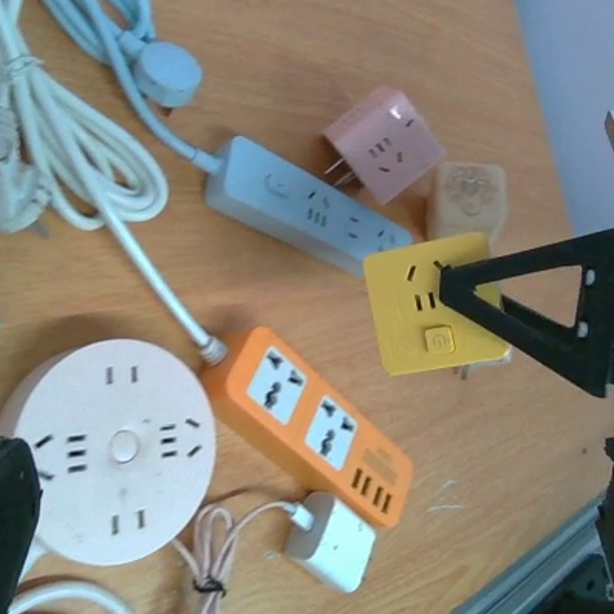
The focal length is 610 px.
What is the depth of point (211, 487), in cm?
33.5
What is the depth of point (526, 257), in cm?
24.9
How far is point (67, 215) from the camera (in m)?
0.303
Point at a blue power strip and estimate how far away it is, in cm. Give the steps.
Location: (303, 206)
Opposite edges: (291, 244), (322, 182)
Size in pixels = sqrt((322 - 291)^2 + (244 - 182)^2) = 69 px
Physical size: about 4.8 cm
Distance = focal length * physical size / size in pixels = 610 * 4.8 / 69 = 42.4 cm
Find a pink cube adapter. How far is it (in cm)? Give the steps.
Location: (382, 147)
Opposite edges: (356, 106), (415, 181)
Size in pixels = sqrt((415 - 356)^2 + (181 - 106)^2) = 95 px
Physical size: about 6.9 cm
Distance = focal length * physical size / size in pixels = 610 * 6.9 / 95 = 44.3 cm
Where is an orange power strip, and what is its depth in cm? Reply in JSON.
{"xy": [308, 426], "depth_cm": 35.3}
